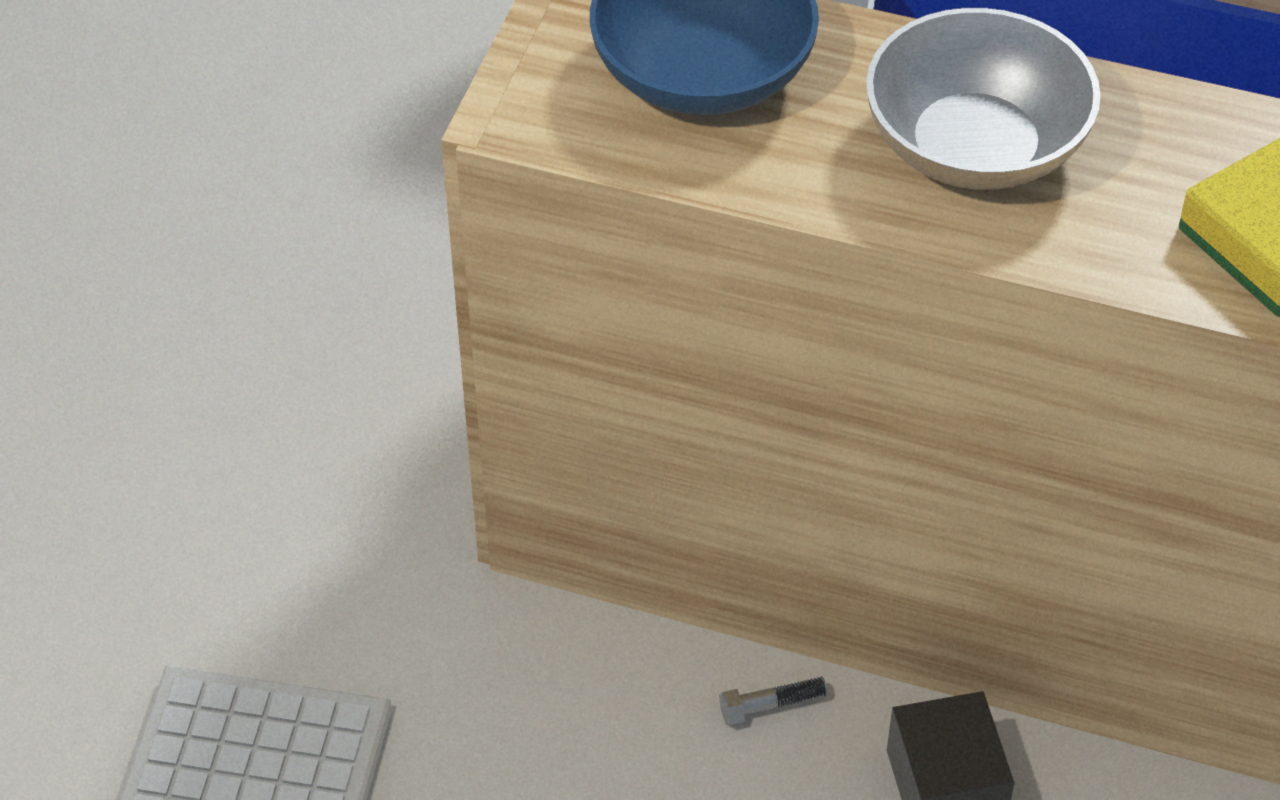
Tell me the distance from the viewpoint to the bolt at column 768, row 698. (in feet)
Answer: 4.8
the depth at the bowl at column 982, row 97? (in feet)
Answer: 4.2
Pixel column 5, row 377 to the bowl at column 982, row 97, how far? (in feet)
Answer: 2.2
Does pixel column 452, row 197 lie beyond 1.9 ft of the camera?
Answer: Yes.
